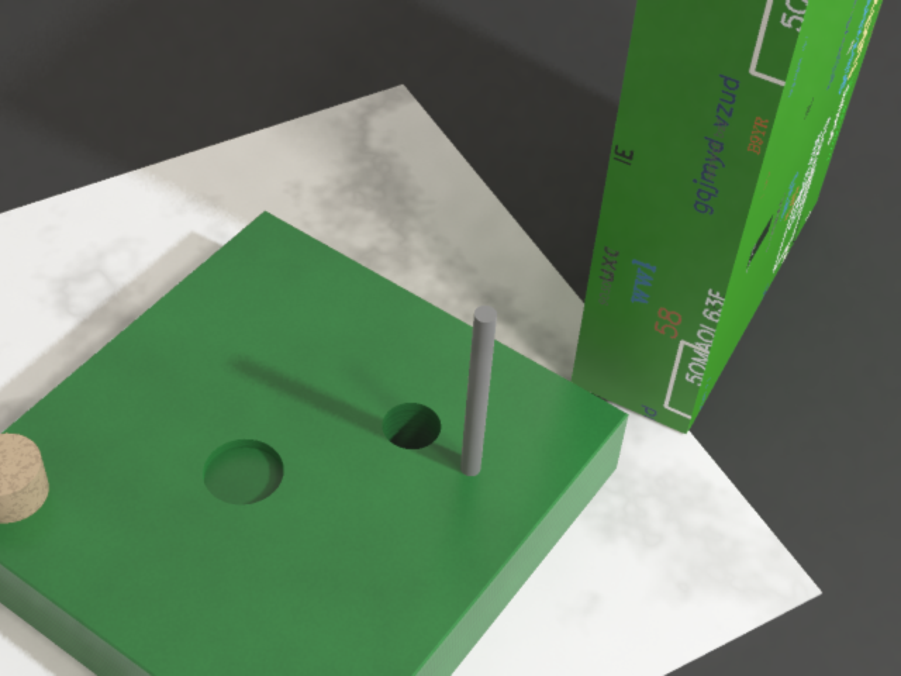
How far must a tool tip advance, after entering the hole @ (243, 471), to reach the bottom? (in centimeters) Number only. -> 0.4
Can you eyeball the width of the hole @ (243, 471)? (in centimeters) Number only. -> 1.9
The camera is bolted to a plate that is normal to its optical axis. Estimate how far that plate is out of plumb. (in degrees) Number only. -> 49
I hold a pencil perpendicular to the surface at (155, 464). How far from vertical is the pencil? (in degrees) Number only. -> 0
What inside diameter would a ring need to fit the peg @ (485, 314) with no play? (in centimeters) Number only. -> 0.5
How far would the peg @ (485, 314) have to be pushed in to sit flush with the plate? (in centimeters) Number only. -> 5.3
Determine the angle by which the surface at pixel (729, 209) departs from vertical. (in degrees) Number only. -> 0
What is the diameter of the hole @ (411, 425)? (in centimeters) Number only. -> 1.4
